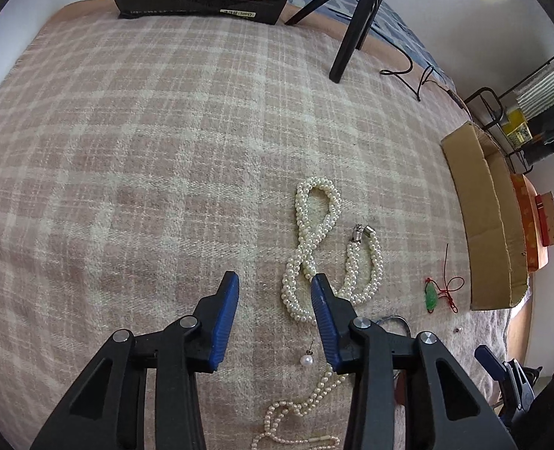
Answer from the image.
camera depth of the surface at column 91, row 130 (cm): 12.2
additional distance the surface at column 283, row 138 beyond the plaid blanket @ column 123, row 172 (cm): 4.6
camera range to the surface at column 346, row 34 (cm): 18.9
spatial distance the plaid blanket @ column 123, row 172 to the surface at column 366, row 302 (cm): 19.9
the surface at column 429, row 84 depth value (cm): 33.4
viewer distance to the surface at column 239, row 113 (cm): 16.6
